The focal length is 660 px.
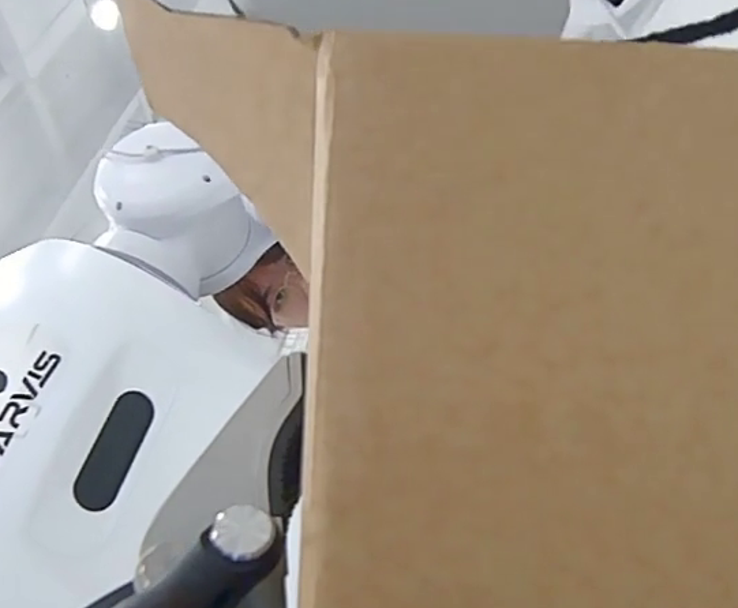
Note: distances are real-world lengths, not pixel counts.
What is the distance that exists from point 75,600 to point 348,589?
1.067 feet

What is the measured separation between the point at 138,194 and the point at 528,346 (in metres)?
0.491

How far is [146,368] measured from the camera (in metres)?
0.373

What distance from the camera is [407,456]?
2.50 inches

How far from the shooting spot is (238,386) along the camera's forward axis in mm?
404

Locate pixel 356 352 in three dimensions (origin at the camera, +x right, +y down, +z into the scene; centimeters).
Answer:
(-0.1, 0.5, 6.9)

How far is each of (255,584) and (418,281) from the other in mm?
41

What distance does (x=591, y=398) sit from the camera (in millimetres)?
68

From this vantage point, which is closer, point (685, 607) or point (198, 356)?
point (685, 607)

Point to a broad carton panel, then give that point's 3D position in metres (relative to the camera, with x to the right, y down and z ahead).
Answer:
(650, 477), at (0.028, 0.017, 0.063)

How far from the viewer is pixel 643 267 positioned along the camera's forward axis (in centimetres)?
7.7

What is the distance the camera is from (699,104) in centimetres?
9.1

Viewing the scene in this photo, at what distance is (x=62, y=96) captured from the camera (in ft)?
16.227

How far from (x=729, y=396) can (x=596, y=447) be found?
0.017 meters

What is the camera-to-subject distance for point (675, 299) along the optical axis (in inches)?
2.96

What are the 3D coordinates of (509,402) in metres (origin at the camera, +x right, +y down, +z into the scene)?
(0.014, 0.010, 0.067)

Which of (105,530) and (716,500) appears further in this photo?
(105,530)
